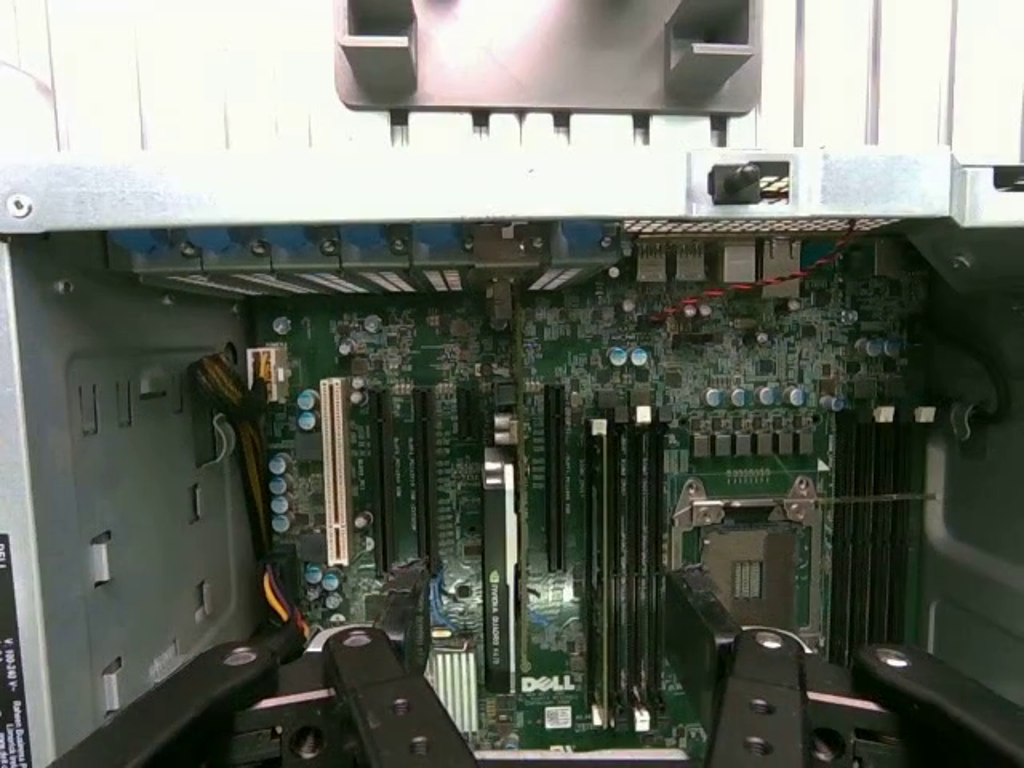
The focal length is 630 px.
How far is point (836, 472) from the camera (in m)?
0.31
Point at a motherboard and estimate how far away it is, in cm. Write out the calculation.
Pixel: (570, 444)
Edge pixels: (273, 506), (836, 493)
Size in pixels = √((836 - 273)² + (506 - 493)²) = 563 px
Real size ≈ 27.2 cm
Depth = focal length · real size / size in pixels = 630 · 27.2 / 563 = 30.4 cm
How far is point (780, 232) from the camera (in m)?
0.26
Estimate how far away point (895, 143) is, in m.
0.32
